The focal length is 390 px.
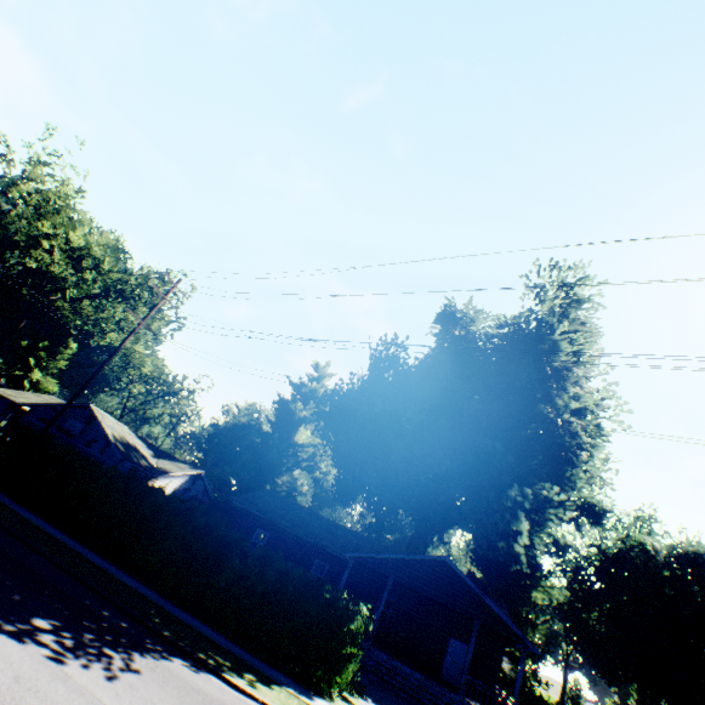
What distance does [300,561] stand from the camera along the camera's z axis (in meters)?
28.4

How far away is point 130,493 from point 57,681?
11.8 metres

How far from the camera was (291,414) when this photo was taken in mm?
46976

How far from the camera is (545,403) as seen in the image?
89.9 feet

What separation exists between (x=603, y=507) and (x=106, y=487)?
147 feet

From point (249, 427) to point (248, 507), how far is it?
3581 cm

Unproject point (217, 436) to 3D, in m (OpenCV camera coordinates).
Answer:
(-22.86, 14.39, 67.15)

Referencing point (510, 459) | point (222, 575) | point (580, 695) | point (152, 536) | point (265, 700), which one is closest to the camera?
point (265, 700)

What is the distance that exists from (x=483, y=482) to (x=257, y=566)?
1625 cm

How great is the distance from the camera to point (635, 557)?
152 ft

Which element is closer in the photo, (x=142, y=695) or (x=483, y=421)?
(x=142, y=695)

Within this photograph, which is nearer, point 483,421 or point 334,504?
point 483,421

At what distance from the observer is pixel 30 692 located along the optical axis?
253 inches

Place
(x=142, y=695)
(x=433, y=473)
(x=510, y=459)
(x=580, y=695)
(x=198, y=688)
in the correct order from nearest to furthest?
1. (x=142, y=695)
2. (x=198, y=688)
3. (x=510, y=459)
4. (x=433, y=473)
5. (x=580, y=695)

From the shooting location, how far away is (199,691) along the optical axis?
9388 mm

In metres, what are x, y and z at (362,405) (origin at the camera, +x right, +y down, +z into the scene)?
(0.95, 5.08, 36.55)

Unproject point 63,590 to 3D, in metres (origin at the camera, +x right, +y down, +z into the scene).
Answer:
(-7.90, 6.54, 11.05)

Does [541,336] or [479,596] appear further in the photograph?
[541,336]

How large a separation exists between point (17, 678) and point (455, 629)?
2553 cm

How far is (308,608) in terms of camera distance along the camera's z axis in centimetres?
1450

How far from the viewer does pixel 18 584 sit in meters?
9.95

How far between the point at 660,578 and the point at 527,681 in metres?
24.1

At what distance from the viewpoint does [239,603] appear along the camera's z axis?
48.4 feet
